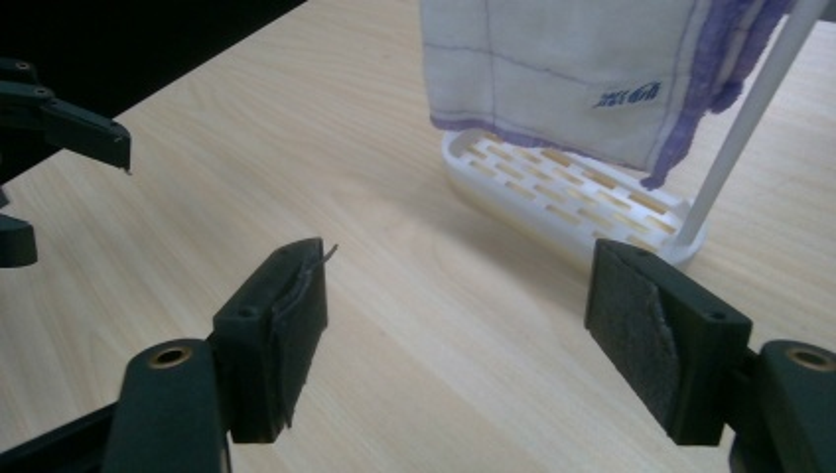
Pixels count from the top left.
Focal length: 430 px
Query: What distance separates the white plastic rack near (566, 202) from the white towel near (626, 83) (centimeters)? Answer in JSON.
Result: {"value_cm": 10.2}
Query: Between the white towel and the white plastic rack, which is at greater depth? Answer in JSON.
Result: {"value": "white plastic rack"}
